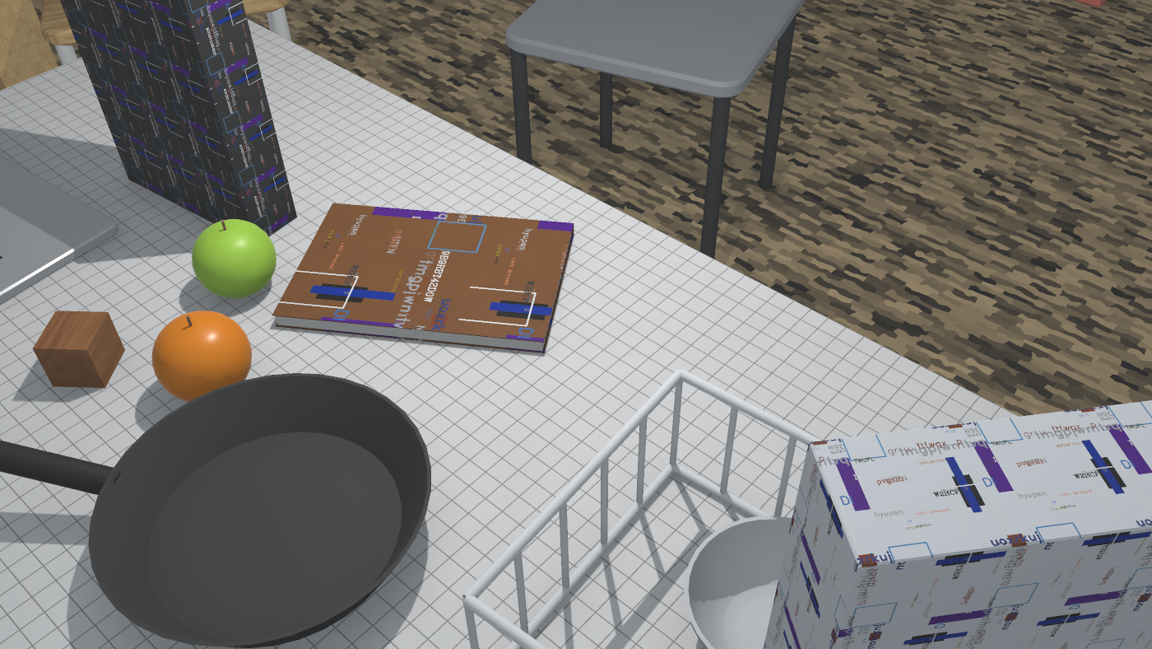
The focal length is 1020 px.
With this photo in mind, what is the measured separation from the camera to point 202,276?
0.92 metres

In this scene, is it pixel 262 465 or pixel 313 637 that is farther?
pixel 262 465

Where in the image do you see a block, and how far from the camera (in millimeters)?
(79, 349), 841 millimeters

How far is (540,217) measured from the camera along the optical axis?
103.7cm

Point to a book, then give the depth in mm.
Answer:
(430, 277), 949 mm

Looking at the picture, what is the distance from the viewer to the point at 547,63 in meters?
2.61

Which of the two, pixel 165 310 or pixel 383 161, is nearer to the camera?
pixel 165 310

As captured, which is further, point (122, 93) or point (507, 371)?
point (122, 93)

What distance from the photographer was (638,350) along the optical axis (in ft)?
2.94

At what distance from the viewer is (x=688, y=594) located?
667mm

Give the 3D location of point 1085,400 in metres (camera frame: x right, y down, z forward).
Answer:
(0.875, 0.131, 1.749)

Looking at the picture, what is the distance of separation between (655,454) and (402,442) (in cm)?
19.9

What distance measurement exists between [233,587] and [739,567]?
359mm

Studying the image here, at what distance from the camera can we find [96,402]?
86.1 centimetres

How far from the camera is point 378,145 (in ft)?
3.73

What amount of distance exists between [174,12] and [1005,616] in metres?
0.77

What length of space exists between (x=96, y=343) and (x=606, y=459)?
0.47m

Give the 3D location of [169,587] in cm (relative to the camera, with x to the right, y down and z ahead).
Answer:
(-28.9, 18.7, 72.4)

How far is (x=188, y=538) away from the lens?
0.76 metres
